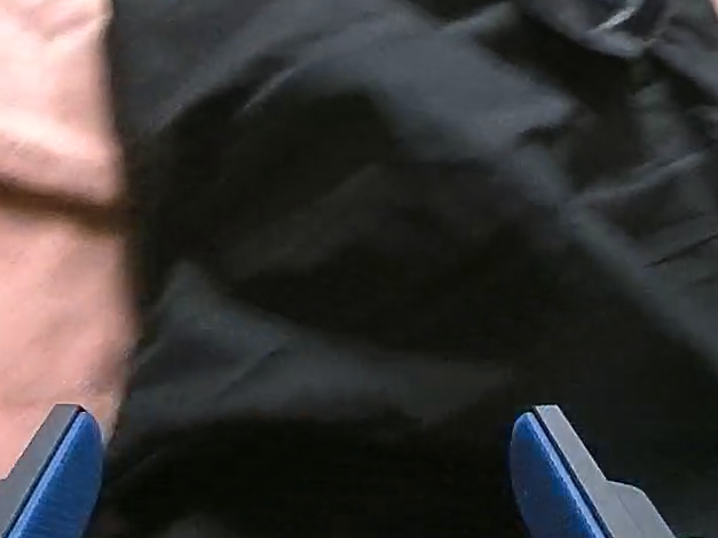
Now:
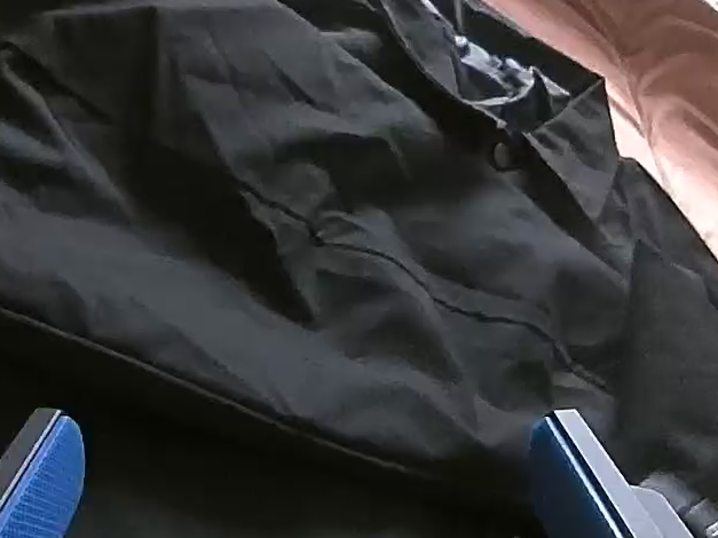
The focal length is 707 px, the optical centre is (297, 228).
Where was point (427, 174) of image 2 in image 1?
[598, 127]
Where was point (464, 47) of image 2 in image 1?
out of view
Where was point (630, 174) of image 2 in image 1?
out of view
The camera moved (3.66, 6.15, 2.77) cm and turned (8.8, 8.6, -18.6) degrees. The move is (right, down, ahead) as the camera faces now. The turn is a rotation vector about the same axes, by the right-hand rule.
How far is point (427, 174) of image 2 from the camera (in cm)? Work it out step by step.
Same point in image 1: (598, 127)
Lens distortion: too large to triangulate
Depth by eye ≈ 28.7 cm
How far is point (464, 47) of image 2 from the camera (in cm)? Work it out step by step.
Same point in image 1: out of view, so can't triangulate
Depth by eye ≈ 38.8 cm
